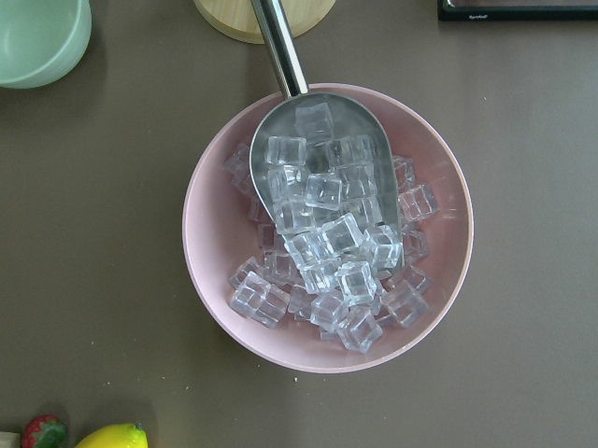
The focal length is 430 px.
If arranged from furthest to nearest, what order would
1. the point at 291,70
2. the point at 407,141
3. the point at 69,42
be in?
the point at 69,42
the point at 407,141
the point at 291,70

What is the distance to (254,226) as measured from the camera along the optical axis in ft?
1.237

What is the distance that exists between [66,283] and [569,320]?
0.456 m

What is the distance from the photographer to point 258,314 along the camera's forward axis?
12.82 inches

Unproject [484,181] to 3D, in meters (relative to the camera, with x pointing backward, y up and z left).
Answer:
(-0.389, 0.037, -0.167)

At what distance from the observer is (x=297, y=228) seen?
30.8 cm

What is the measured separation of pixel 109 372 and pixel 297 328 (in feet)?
0.626

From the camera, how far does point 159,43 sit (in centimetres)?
41.6

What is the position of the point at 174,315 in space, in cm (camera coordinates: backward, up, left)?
(-39.6, -8.5, 11.5)

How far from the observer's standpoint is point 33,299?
1.326 feet

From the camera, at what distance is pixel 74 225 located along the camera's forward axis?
1.336 ft

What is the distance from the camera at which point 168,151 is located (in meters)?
0.408

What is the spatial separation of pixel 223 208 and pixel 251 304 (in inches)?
3.13

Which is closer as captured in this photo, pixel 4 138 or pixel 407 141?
pixel 407 141

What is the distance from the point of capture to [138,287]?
0.399 meters

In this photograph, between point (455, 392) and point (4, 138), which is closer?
point (455, 392)

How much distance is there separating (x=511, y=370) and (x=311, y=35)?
354mm

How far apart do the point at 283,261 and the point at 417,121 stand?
14.2 cm

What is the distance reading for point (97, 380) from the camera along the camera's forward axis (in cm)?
39.5

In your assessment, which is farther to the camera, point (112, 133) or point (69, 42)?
point (112, 133)

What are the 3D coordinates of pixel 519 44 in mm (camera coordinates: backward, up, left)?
(-396, 164, -203)

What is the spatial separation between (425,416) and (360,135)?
0.829 ft

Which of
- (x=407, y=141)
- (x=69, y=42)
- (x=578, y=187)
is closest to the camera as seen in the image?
(x=407, y=141)
